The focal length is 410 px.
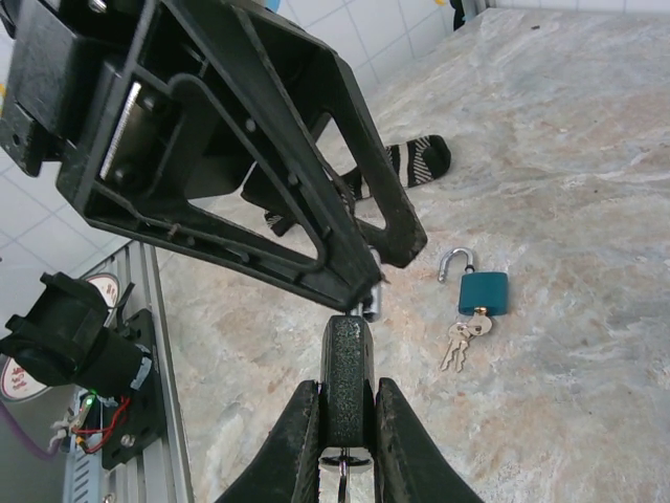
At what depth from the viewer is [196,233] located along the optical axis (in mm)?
105

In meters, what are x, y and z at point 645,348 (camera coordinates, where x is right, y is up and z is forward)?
(0.202, -0.064, 0.267)

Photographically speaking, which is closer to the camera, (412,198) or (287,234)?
(412,198)

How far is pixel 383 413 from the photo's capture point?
0.07 m

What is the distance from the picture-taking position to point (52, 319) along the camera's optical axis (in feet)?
1.19

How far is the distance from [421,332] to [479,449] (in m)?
0.10

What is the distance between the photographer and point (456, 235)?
1.319 ft

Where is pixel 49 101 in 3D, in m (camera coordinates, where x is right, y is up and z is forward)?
(-0.070, 0.037, 0.098)

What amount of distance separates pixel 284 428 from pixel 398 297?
12.64 inches

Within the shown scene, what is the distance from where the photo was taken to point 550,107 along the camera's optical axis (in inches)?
18.41

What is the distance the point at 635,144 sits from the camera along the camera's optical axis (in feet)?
1.25

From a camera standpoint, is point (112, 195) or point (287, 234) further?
point (287, 234)

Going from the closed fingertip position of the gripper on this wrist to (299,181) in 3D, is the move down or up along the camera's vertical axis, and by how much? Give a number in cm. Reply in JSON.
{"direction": "up", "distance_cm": 5.1}

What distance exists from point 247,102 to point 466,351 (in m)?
0.28

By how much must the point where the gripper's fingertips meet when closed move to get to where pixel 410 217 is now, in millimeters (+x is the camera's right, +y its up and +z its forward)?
(22, 47, 45)

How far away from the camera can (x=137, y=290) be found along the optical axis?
597 millimetres

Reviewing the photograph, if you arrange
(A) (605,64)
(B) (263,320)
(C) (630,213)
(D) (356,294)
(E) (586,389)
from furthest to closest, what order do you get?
(A) (605,64), (B) (263,320), (C) (630,213), (E) (586,389), (D) (356,294)

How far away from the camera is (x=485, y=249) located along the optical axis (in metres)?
0.38

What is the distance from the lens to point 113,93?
0.09 metres

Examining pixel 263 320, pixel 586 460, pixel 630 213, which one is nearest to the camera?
pixel 586 460

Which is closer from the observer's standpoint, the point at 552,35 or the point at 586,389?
the point at 586,389

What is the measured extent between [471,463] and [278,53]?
267 millimetres

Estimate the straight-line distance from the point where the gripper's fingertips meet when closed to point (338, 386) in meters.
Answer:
0.01

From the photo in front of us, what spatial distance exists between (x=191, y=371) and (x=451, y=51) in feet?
2.01

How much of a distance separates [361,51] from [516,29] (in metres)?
0.25

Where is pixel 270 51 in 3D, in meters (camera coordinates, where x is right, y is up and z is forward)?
(-0.021, 0.061, 0.125)

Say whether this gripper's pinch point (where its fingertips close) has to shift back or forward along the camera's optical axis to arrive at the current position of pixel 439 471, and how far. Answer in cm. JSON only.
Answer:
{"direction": "back", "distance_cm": 3.8}
